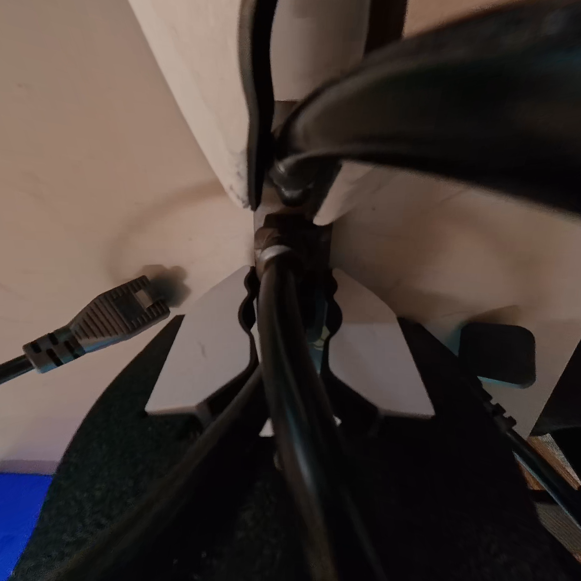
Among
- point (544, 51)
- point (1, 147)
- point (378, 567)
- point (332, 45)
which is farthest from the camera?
point (1, 147)

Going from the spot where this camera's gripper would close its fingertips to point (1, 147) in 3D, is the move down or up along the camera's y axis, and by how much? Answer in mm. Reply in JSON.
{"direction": "up", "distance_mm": 67}

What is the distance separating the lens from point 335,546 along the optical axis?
0.127 feet

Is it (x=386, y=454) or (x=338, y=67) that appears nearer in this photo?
(x=386, y=454)

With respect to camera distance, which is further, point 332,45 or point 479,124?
point 332,45

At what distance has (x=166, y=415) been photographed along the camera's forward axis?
6.0 centimetres

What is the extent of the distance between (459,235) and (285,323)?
13.0 centimetres

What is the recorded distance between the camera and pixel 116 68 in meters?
0.116

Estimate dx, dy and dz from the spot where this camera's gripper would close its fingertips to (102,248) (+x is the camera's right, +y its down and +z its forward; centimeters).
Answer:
(-11.8, -1.6, 1.1)

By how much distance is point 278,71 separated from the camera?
113 millimetres

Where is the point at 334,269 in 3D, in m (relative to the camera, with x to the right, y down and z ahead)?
(0.022, -0.010, 0.122)

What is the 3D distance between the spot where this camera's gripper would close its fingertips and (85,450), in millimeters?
110

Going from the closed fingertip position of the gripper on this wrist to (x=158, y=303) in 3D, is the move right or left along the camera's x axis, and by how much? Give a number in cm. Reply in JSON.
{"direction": "left", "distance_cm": 7.9}

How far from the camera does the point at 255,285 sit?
0.123 meters

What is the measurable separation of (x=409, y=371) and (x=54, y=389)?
0.282m

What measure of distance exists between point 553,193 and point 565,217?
16.8 centimetres

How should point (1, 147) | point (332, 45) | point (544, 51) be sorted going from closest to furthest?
point (544, 51)
point (332, 45)
point (1, 147)

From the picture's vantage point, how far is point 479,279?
0.150 m

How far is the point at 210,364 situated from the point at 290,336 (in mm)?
29

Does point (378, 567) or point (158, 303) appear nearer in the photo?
point (378, 567)

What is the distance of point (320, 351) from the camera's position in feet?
0.455

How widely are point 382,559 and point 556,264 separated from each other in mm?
186

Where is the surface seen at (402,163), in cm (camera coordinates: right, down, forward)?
(1.5, -1.7, 3.2)

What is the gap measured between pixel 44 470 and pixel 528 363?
0.441 meters

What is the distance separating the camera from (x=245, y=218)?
0.142 m

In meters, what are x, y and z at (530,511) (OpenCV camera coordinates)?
(0.045, 0.041, 0.045)

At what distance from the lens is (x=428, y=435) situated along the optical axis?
0.057 meters
